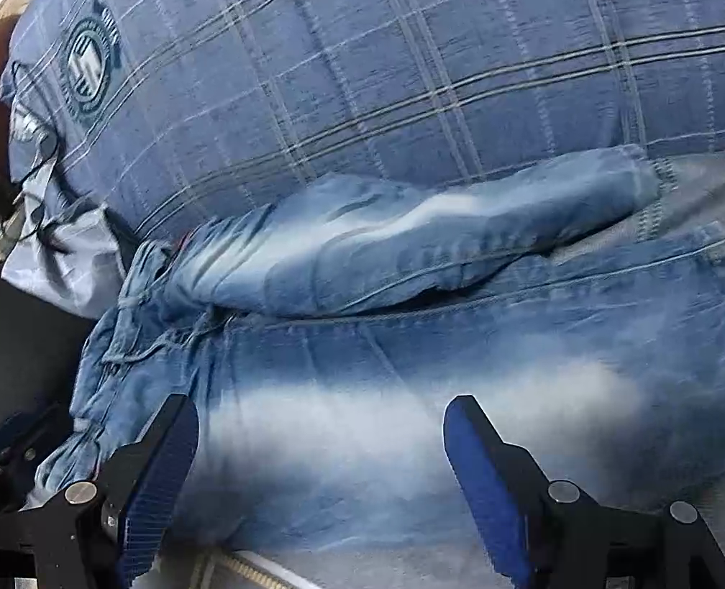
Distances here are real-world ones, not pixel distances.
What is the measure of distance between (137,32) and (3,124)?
1.485 feet

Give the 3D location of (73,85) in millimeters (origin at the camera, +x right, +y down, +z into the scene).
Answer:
(-376, -281, 448)

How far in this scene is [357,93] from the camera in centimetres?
36.5

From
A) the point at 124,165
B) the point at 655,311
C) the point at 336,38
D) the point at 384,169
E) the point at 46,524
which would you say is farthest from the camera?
the point at 124,165

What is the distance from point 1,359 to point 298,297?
0.431 meters

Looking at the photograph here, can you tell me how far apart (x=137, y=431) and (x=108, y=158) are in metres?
0.366

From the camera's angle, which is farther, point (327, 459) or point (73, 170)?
point (73, 170)

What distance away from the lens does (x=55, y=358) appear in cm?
45.4

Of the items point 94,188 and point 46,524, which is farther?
point 94,188

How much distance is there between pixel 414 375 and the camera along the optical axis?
27.5 centimetres

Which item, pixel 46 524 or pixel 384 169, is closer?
pixel 46 524

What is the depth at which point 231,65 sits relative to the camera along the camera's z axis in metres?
0.382

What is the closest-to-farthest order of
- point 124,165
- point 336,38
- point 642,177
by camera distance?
point 642,177 → point 336,38 → point 124,165

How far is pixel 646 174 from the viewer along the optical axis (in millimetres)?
268

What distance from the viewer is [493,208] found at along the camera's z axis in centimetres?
29.5

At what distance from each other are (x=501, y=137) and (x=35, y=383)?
0.579 meters

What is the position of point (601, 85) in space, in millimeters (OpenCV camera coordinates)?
(197, -164, 290)

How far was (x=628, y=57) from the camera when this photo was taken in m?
0.267

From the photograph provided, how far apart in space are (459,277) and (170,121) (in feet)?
1.211

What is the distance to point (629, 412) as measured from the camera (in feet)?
0.657

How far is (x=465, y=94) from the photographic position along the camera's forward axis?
0.337m

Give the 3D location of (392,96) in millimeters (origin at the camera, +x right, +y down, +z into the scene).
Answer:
(29, -171, 357)

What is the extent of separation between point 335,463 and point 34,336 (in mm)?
447
